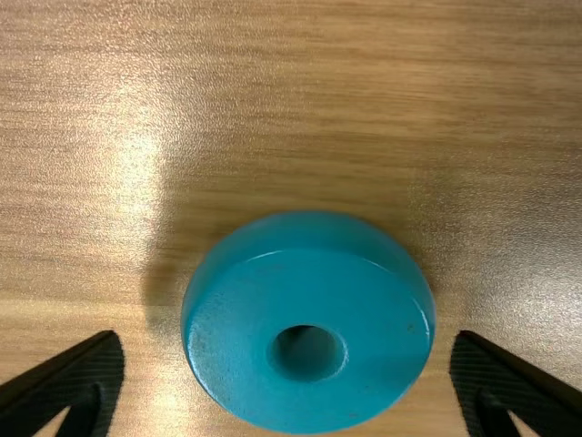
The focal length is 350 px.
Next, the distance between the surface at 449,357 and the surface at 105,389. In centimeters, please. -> 7.7cm
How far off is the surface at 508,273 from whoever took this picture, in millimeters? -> 95mm
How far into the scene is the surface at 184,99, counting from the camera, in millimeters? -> 80mm
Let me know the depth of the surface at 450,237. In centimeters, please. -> 9.2cm
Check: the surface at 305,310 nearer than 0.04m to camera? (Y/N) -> N
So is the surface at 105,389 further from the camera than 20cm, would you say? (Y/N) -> N
